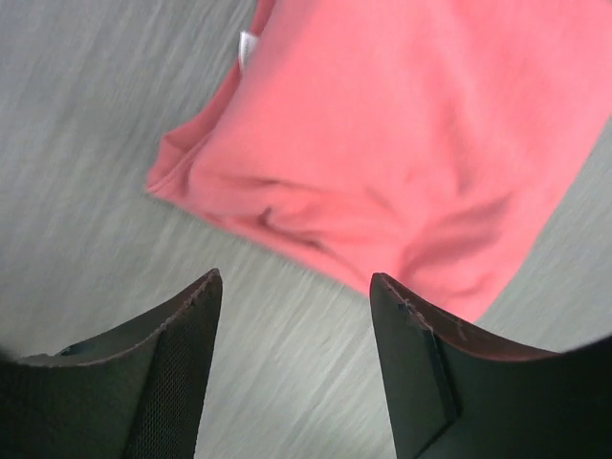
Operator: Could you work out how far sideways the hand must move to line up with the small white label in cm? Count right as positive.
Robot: -2.8
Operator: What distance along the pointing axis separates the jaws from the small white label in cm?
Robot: 13.8
